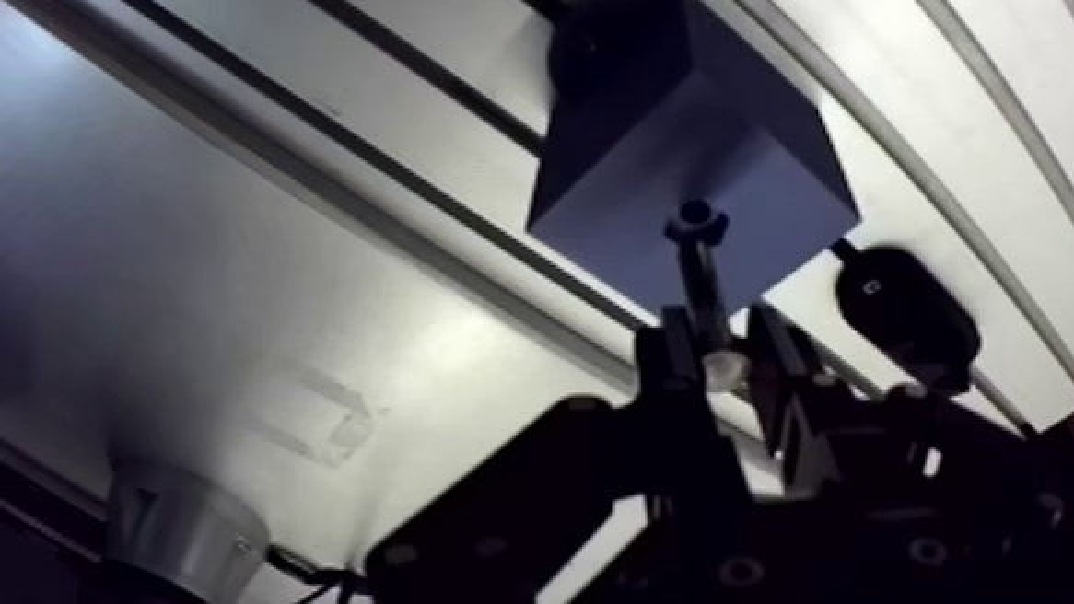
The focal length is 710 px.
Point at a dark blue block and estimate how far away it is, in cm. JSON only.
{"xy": [686, 126], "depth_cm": 18.9}
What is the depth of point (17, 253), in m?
0.321
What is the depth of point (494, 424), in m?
0.387
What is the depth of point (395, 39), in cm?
25.5
